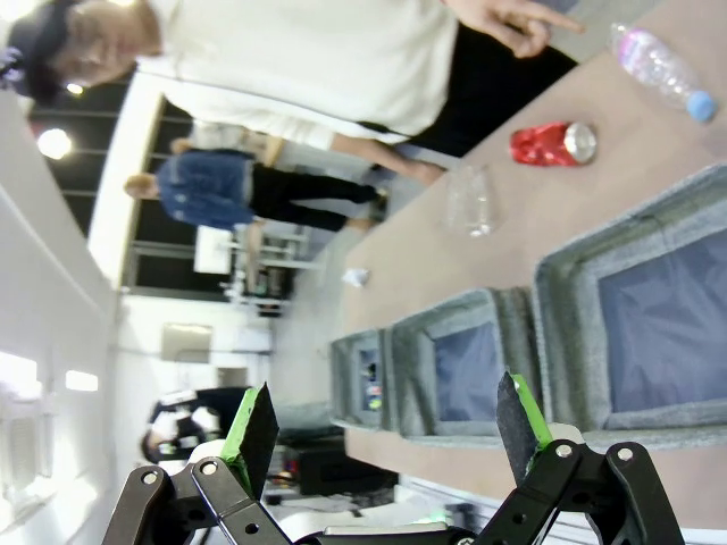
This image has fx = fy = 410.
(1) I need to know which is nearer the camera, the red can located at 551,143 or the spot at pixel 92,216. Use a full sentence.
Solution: Out of the red can located at 551,143 and the spot at pixel 92,216, closest to the camera is the red can located at 551,143.
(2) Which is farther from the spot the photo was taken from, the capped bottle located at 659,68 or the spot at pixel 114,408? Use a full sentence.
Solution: Between the capped bottle located at 659,68 and the spot at pixel 114,408, the one lying at greater depth is the spot at pixel 114,408.
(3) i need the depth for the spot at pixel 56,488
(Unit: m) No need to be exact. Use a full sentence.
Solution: From where the picture was taken, the spot at pixel 56,488 is about 2.31 m away.
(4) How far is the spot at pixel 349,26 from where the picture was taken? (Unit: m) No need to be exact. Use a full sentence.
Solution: The depth of the spot at pixel 349,26 is 0.56 m.
